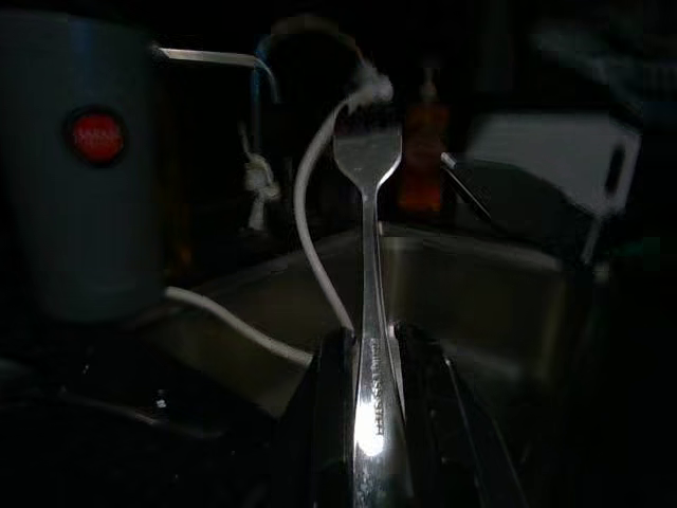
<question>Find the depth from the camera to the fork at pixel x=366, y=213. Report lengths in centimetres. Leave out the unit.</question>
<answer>12.8</answer>
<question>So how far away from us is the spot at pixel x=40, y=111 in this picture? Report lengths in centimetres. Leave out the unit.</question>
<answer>30.7</answer>
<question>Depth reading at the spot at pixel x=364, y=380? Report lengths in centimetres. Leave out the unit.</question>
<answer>9.0</answer>
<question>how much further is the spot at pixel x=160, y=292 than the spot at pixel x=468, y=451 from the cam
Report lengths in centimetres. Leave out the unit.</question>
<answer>34.5</answer>
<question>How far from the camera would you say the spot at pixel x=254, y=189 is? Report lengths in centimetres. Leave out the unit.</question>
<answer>57.6</answer>
